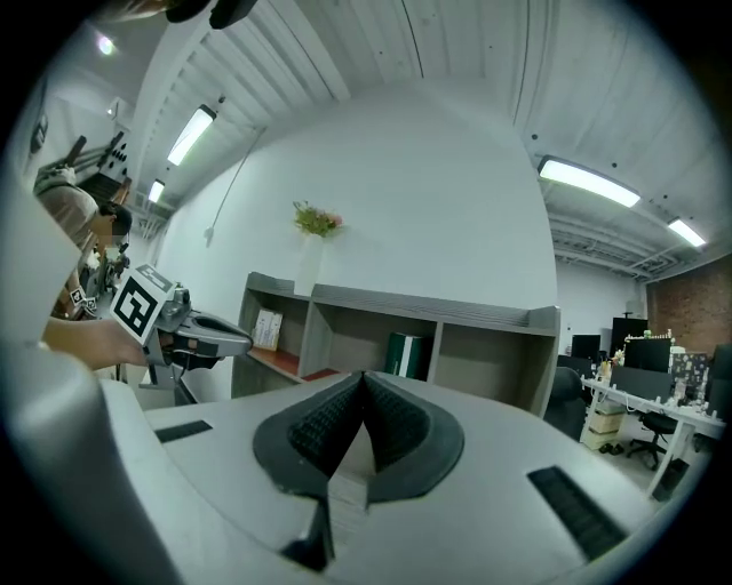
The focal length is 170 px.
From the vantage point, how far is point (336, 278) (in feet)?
1.855

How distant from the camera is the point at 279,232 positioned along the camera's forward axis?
72.7 cm

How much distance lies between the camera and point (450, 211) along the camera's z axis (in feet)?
1.562

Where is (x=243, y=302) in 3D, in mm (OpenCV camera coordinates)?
(-429, 39, 531)

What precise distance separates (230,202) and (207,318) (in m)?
1.355

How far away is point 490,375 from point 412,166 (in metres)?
0.726

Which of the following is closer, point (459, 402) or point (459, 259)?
point (459, 402)

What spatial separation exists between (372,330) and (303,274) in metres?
0.270

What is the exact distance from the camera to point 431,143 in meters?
0.543

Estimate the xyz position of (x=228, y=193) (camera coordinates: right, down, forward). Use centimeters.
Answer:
(-115.7, -82.3, 111.2)

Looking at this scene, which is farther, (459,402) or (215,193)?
(215,193)

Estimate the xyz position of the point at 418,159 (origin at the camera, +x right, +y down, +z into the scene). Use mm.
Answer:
(198, -502, 549)

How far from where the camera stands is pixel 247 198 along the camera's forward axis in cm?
93.5

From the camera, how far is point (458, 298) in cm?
42.9

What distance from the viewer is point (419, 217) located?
0.507m

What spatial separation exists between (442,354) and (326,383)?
0.412 meters

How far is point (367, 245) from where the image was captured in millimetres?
550

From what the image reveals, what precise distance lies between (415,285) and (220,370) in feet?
3.510

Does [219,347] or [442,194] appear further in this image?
[442,194]

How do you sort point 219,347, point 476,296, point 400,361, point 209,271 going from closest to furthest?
point 219,347
point 400,361
point 476,296
point 209,271

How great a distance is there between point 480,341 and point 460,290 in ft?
0.473

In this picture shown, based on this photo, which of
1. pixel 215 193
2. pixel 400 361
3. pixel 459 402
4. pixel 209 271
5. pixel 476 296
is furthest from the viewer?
pixel 215 193

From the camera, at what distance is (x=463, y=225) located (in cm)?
45.5
